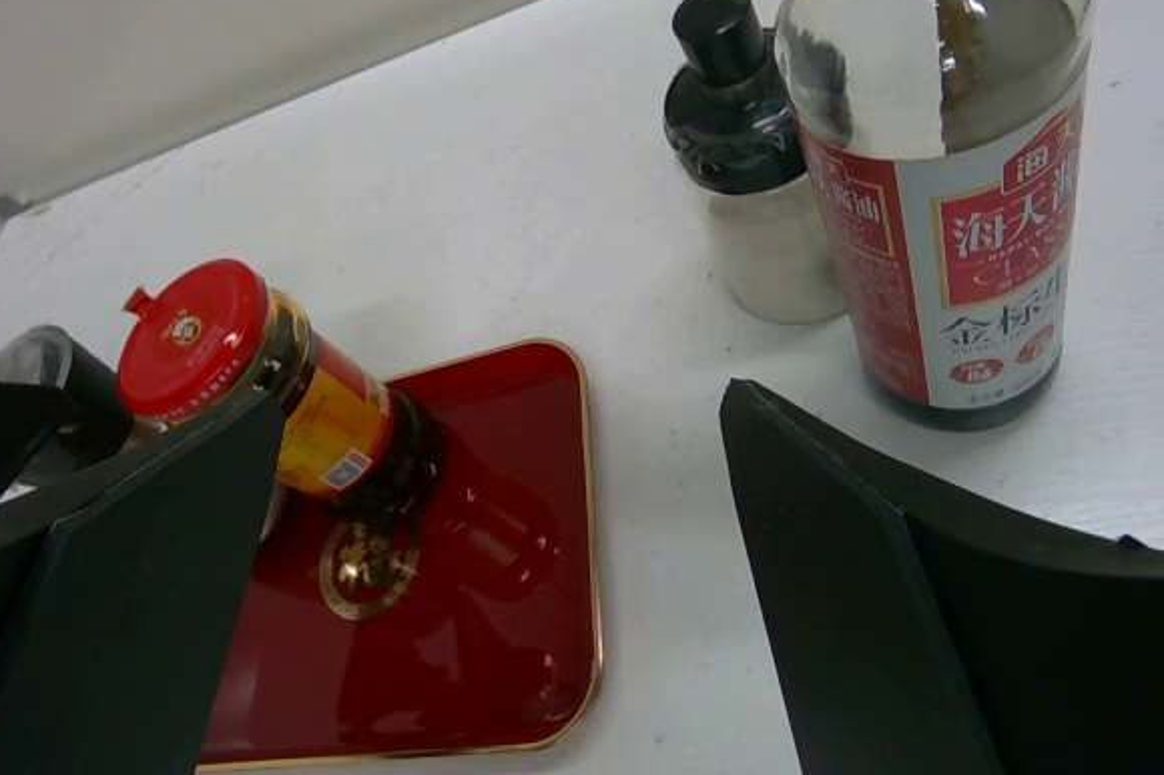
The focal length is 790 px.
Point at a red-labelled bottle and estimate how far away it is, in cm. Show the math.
Location: (954, 193)
Edge pixels: (790, 100), (1083, 118)
Size in pixels = √((1083 - 790)² + (118 - 100)²) = 294 px
True size ≈ 6.3 cm
Depth = focal length · true size / size in pixels = 790 · 6.3 / 294 = 16.9 cm
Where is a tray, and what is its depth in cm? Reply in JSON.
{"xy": [482, 615], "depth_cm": 32.2}
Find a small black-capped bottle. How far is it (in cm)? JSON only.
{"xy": [743, 143], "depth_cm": 25.6}
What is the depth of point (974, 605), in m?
0.07
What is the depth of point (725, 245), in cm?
30.9
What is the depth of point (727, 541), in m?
0.30
